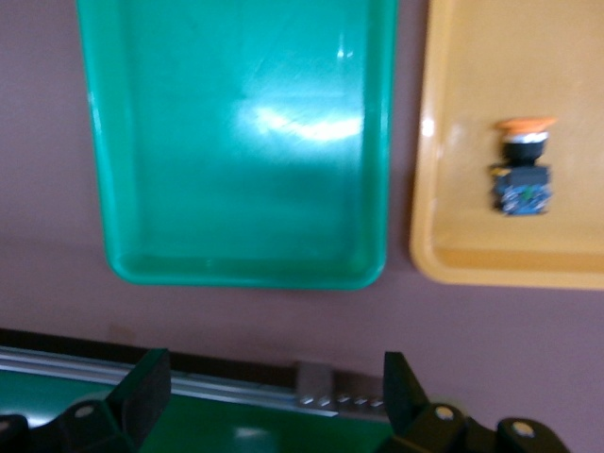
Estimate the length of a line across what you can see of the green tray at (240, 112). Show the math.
Real size ≈ 24.9 cm
Edges: (95, 144), (389, 144)
Apparent size = 389 - 95 = 294 px
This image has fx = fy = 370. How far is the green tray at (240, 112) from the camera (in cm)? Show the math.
Distance from the camera = focal length · real size / apparent size = 370 · 24.9 / 294 = 31.3 cm
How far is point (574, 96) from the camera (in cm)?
30.4
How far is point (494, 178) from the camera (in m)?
0.322
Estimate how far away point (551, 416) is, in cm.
36.8
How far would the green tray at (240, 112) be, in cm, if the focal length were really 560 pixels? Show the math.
Distance from the camera = focal length · real size / apparent size = 560 · 24.9 / 294 = 47.4 cm
